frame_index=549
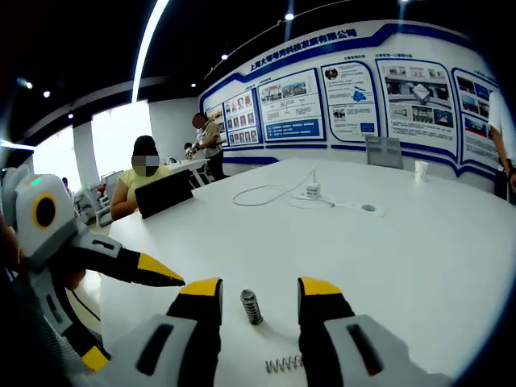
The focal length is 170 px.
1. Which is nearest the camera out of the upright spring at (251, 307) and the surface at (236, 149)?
the upright spring at (251, 307)
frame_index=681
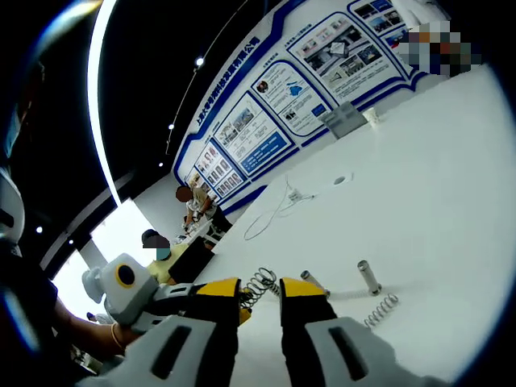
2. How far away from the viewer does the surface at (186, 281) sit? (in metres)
0.61 m
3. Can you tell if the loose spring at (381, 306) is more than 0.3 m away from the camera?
no
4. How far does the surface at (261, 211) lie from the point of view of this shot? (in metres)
0.82 m
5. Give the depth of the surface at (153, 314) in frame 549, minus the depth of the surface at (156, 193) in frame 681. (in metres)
-4.13 m
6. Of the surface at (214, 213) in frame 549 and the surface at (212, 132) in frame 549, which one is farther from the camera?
the surface at (212, 132) in frame 549
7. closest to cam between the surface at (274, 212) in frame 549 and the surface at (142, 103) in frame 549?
the surface at (274, 212) in frame 549
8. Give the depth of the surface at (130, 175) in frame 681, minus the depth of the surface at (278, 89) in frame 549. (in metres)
1.03 m
